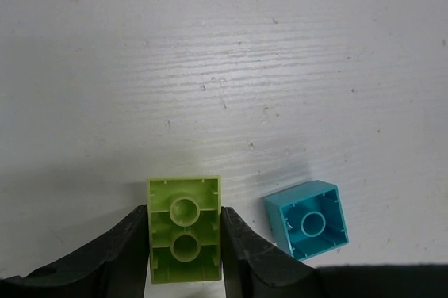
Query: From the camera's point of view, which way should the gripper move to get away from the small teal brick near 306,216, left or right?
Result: Left
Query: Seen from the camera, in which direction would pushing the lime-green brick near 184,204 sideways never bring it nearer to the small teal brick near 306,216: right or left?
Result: Left
